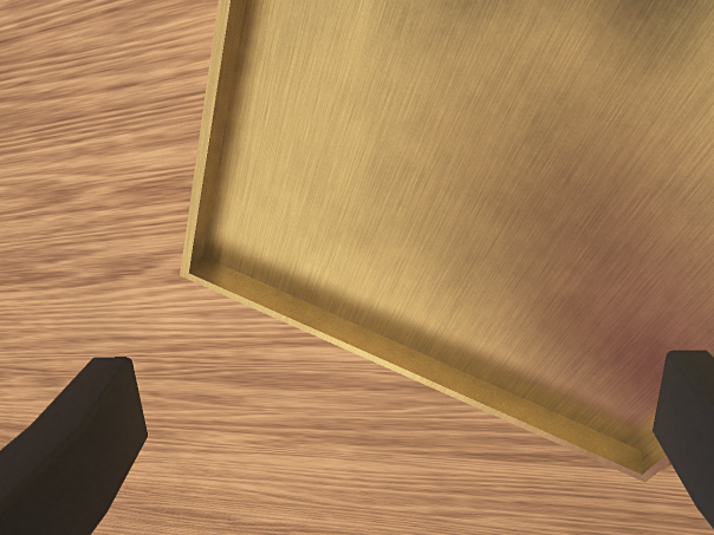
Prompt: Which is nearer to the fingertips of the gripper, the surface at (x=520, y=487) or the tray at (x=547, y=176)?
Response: tray

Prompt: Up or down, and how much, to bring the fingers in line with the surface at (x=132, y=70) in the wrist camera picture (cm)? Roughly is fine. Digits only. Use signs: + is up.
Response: 5

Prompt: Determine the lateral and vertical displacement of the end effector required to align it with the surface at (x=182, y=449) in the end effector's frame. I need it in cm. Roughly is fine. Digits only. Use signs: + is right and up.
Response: -14, -21

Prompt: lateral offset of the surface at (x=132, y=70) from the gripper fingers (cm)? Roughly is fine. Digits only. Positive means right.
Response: -11

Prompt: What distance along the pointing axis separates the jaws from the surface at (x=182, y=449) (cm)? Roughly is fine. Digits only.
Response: 23

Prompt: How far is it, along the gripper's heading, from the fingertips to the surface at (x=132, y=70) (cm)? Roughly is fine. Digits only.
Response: 15

